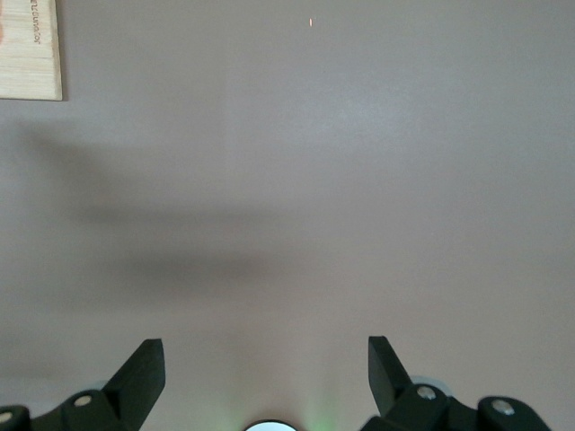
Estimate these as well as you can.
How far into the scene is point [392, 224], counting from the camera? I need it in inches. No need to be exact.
24 inches

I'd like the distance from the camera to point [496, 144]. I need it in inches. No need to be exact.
23 inches

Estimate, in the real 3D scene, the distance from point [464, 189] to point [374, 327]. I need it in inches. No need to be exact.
12 inches

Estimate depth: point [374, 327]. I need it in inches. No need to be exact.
26 inches

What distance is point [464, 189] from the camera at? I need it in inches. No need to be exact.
24 inches

